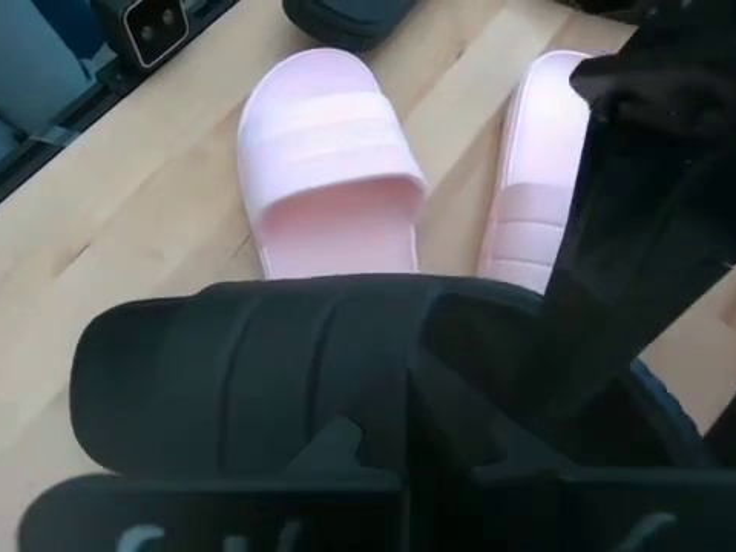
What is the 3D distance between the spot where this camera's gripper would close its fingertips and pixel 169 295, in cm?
20.8

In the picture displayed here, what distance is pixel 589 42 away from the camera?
39.3 cm

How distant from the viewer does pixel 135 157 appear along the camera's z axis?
0.300 metres

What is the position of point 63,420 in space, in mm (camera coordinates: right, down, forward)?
(-156, 74, 250)

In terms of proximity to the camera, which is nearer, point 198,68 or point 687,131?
point 687,131

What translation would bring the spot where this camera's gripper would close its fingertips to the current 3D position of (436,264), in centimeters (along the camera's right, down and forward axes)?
(3.4, -2.7, 20.2)

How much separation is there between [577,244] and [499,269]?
7.38 inches

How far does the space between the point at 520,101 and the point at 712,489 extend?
328 mm

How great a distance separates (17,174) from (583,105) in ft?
1.157

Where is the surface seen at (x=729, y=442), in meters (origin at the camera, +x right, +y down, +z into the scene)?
(0.085, 0.039, 0.117)

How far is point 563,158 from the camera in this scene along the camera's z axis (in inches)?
12.15

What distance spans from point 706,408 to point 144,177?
14.78 inches

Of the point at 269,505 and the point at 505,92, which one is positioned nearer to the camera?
the point at 269,505

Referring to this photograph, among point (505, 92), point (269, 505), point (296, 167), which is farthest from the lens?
point (505, 92)

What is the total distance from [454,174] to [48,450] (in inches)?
11.16

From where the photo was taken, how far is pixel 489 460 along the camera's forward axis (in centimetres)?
6.1

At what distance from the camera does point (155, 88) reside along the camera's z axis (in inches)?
12.49

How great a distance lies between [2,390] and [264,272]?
0.147 meters

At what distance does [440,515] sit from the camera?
7.3 cm

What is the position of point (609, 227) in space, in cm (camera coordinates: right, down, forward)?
(4.5, -0.9, 9.4)

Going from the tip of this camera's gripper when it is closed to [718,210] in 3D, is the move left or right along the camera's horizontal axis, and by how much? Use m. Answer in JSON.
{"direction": "right", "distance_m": 0.050}

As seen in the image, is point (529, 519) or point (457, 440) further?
point (457, 440)

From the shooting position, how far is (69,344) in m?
0.261

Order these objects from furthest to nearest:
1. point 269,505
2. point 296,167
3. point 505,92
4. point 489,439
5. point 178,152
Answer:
point 505,92
point 178,152
point 296,167
point 489,439
point 269,505

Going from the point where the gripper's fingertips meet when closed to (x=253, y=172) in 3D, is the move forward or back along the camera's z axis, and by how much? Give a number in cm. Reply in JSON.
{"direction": "forward", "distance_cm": 15.3}

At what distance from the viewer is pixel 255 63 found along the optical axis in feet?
1.099

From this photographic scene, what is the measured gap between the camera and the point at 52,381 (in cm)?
25.4
